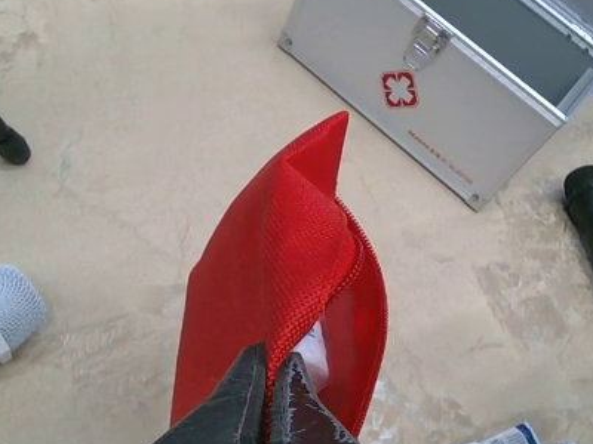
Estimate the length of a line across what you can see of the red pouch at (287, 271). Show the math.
Real size ~ 6.8 cm
Opposite edges: (199, 261), (383, 282)
Apparent size = sqrt((383 - 199)**2 + (282 - 261)**2) = 185 px
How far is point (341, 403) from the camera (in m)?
0.201
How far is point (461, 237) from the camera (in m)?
0.507
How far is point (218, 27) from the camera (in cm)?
53.9
